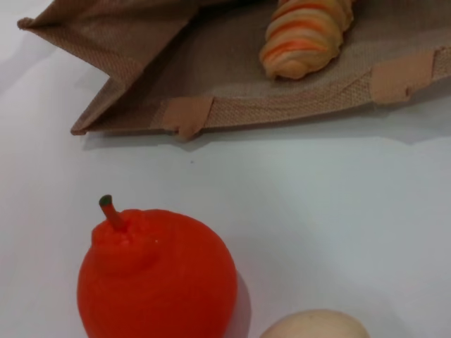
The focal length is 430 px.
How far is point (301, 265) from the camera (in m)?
0.274
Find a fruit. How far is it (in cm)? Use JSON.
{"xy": [157, 277], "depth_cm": 21.5}
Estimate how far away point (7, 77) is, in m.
0.511
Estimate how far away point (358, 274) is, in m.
0.262
